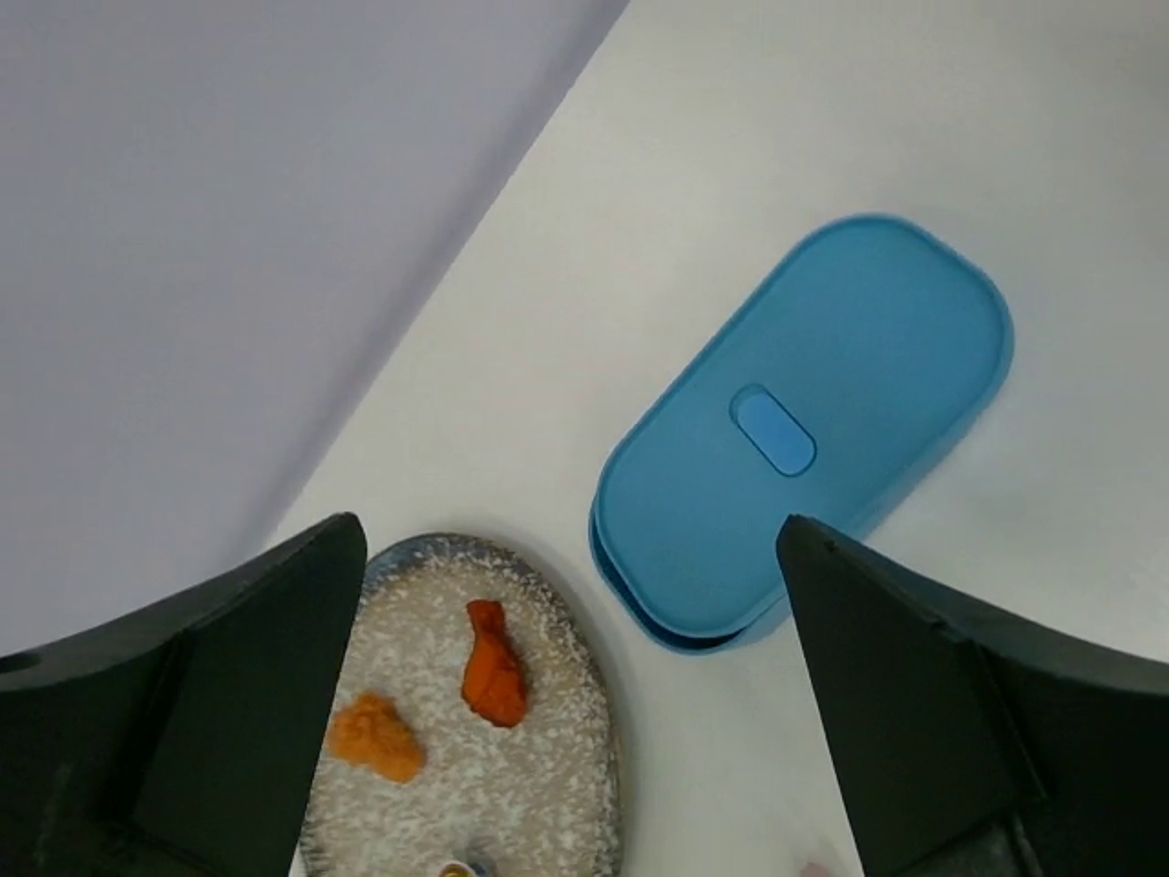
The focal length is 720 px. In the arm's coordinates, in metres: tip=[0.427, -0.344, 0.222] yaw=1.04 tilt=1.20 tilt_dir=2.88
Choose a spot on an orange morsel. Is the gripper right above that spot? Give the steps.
Orange morsel: at (494, 684)
Going straight down, the gripper lands at: (844, 587)
Error right in the image ≈ -0.182 m
Error up in the image ≈ -0.048 m
Image right, in the arm's axes = (cos(yaw), sin(yaw)) = (cos(1.04), sin(1.04)) = (0.506, 0.862)
Image up, in the arm's axes = (-sin(yaw), cos(yaw)) = (-0.862, 0.506)
Move = error right × image right + error up × image up = -0.182 × (0.506, 0.862) + (-0.048) × (-0.862, 0.506) = (-0.051, -0.181) m
New position = tip + move = (0.427, -0.344) + (-0.051, -0.181) = (0.376, -0.525) m
Distance to move = √((-0.051)² + (-0.181)²) = 0.188 m
Lined up (within 0.02 m)? 0.188 ≥ 0.02, so no
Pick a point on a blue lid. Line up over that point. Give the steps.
Blue lid: at (859, 364)
Going straight down, the gripper lands at: (844, 587)
Error right in the image ≈ 0.026 m
Error up in the image ≈ 0.084 m
Image right, in the arm's axes = (cos(yaw), sin(yaw)) = (cos(1.04), sin(1.04)) = (0.506, 0.862)
Image up, in the arm's axes = (-sin(yaw), cos(yaw)) = (-0.862, 0.506)
Move = error right × image right + error up × image up = 0.026 × (0.506, 0.862) + 0.084 × (-0.862, 0.506) = (-0.059, 0.065) m
New position = tip + move = (0.427, -0.344) + (-0.059, 0.065) = (0.368, -0.279) m
Distance to move = √((-0.059)² + 0.065²) = 0.088 m
Lined up to begin with (within 0.02 m)? 0.088 ≥ 0.02, so no
